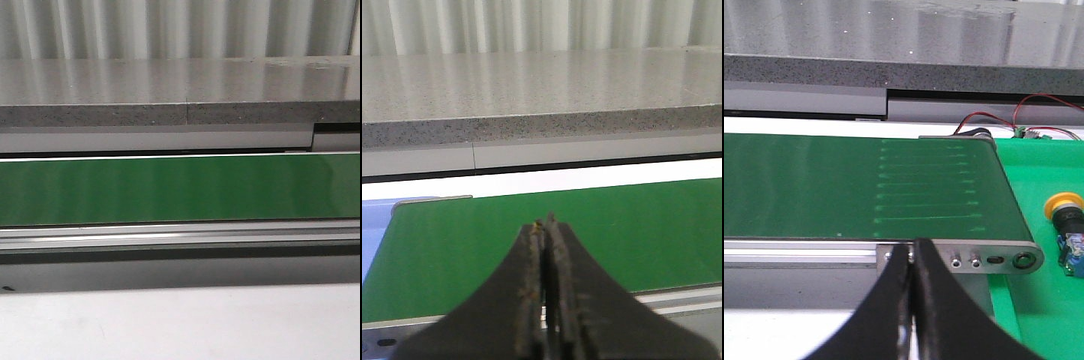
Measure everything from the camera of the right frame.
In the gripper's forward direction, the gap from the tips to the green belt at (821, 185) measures 18.8 centimetres.
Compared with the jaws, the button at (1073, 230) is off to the right.
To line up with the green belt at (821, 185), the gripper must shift left.
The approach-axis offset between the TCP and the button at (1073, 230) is 19.5 centimetres.
